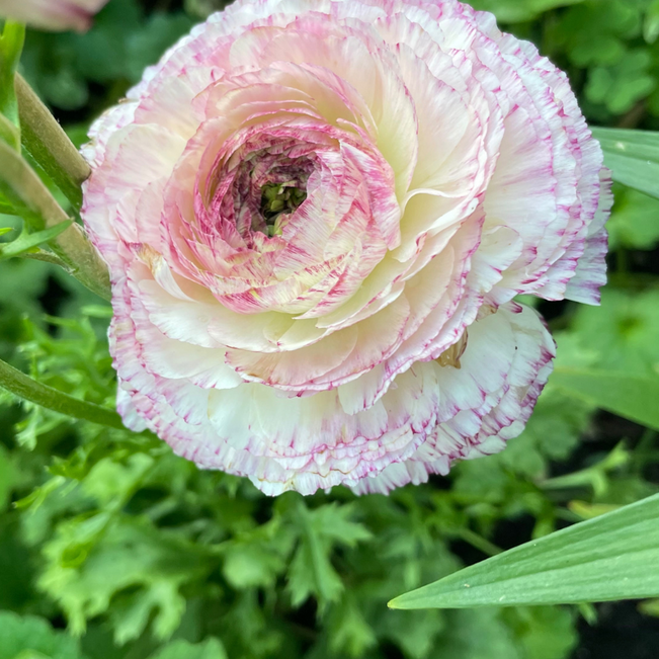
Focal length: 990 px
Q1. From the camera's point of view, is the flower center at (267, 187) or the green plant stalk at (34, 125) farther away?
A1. Probably the flower center.

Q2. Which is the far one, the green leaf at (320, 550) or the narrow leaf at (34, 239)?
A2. I'd go with the green leaf.

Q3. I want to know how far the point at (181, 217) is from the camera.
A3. Roughly 17.2 cm.

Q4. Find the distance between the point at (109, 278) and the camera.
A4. Somewhere near 17.6 cm.

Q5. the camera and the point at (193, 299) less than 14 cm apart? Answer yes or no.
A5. no

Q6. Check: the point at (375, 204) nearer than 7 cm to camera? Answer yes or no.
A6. no

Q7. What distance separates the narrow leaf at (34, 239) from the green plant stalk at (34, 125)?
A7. Around 2.1 cm, point to point.

